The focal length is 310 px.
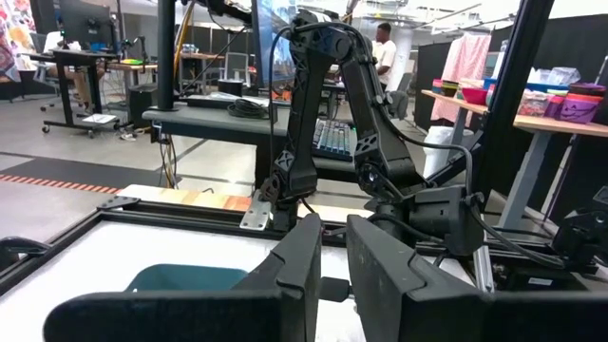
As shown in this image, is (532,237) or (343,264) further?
(532,237)

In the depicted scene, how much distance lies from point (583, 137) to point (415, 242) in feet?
8.96

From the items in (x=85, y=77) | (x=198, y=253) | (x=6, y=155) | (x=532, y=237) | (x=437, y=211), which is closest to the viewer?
(x=437, y=211)

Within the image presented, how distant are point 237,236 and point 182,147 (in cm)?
336.1

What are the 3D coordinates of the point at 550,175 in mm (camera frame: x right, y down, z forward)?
(1977, 11, 2468)

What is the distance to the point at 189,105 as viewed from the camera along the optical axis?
1.05 metres

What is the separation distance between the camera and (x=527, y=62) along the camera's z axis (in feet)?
1.58

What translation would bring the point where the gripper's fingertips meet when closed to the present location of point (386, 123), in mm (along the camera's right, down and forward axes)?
(98, -87, 310)

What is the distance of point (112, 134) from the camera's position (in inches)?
152.03

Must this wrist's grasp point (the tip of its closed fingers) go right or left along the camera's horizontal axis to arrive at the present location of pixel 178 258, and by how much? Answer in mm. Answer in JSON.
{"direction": "left", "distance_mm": 230}

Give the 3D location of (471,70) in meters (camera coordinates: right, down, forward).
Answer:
(1.816, -1.136, 3.363)

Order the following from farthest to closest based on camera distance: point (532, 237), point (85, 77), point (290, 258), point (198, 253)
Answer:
point (85, 77)
point (532, 237)
point (198, 253)
point (290, 258)

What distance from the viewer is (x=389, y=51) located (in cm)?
446.9

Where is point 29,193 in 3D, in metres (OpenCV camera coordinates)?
(-2.116, 0.148, 2.327)

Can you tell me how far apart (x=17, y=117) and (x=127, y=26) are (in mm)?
1950

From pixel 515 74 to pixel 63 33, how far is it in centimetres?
443.1

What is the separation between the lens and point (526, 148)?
2.17 meters

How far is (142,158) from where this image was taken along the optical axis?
3.24m

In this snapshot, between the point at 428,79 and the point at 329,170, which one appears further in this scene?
the point at 428,79

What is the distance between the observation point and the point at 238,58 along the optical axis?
5.76 m

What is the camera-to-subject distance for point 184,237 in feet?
1.92

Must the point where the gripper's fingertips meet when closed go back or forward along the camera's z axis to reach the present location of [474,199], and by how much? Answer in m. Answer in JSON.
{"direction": "forward", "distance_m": 0.228}

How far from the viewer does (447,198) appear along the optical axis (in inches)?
13.51

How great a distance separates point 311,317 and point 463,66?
393.0 centimetres

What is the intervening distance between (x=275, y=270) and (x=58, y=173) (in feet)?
11.19

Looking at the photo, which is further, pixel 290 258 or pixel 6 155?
pixel 6 155

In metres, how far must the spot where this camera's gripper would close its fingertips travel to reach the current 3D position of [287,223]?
0.51
